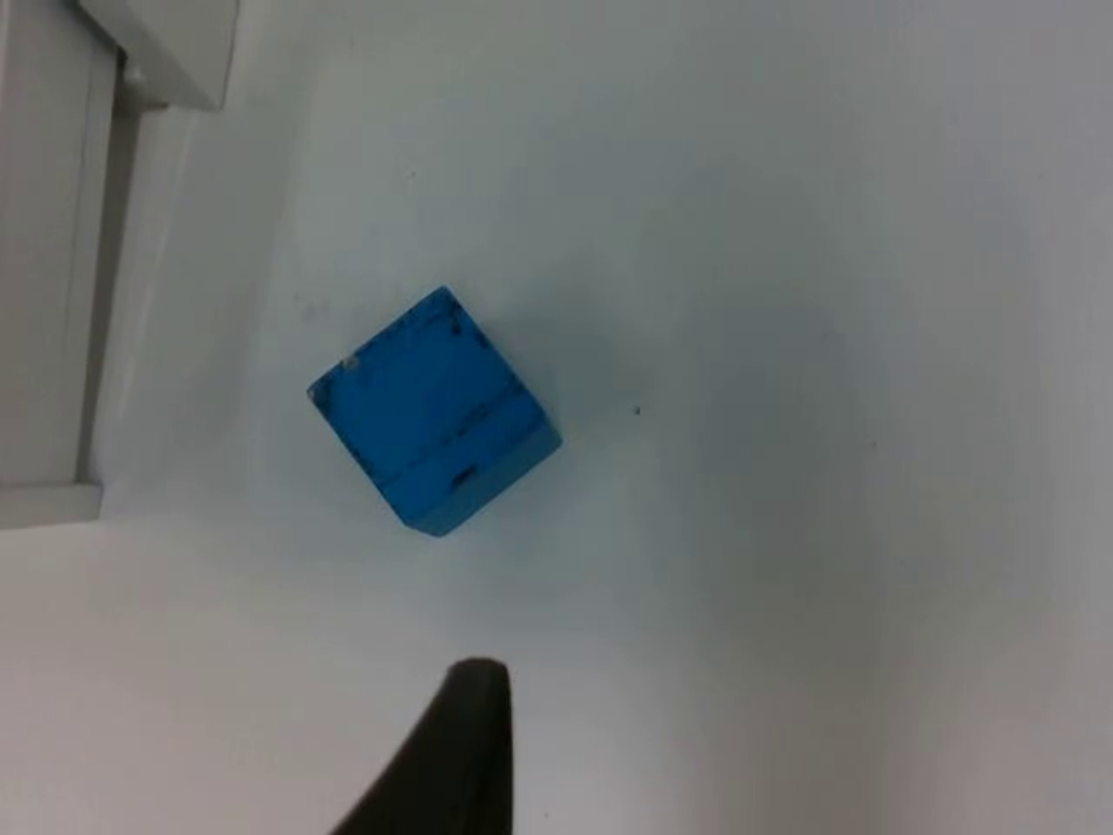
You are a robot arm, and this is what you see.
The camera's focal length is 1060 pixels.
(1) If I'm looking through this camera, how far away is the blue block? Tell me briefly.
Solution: 29 cm.
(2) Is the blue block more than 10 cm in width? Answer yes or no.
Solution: no
